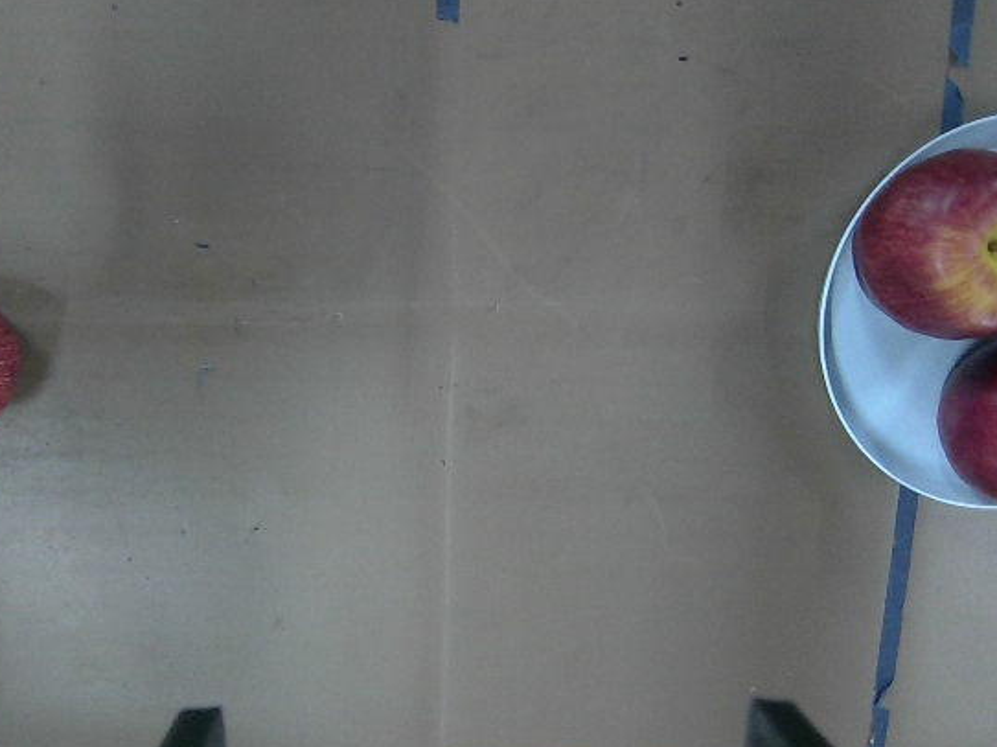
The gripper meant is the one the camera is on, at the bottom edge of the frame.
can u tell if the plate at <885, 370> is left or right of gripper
right
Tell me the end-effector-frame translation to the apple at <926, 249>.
191 millimetres to the right, 108 millimetres up, 190 millimetres forward
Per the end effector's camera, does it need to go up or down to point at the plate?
up
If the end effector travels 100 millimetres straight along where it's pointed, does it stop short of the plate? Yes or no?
yes
